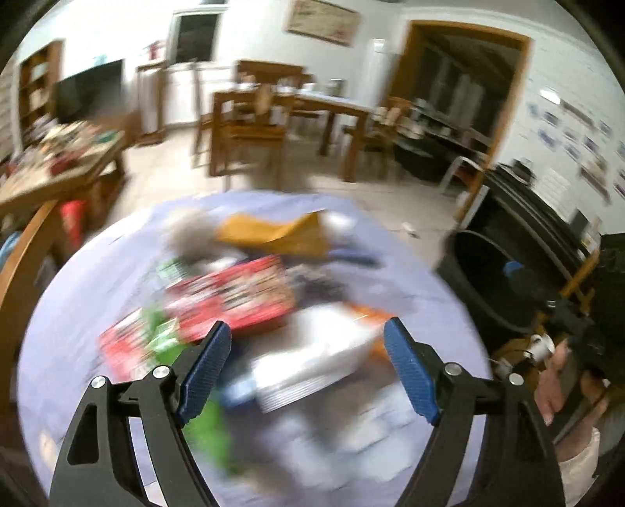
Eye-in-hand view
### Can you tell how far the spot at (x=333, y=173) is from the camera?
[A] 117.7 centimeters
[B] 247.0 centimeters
[B]

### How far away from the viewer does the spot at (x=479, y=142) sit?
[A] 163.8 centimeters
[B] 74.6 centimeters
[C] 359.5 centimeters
[C]

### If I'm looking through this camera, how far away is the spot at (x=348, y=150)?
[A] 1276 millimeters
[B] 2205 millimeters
[B]

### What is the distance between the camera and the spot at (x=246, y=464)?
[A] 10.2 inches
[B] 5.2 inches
[B]

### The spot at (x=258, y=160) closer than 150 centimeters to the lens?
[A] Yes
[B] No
[B]

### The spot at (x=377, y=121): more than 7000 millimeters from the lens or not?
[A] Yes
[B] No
[B]

